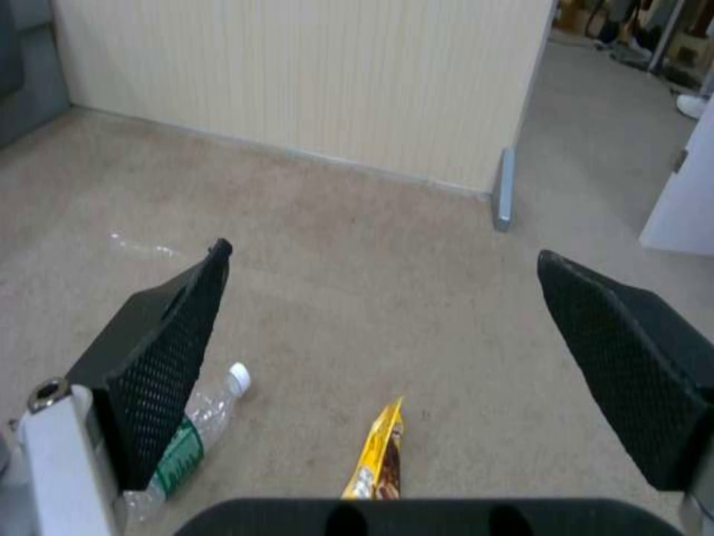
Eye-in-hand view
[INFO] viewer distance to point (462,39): 85 centimeters
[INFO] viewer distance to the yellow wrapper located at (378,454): 46 centimeters
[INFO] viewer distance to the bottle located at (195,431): 43 centimeters
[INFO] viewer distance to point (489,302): 71 centimeters
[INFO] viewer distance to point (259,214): 81 centimeters
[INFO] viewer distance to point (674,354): 7 centimeters
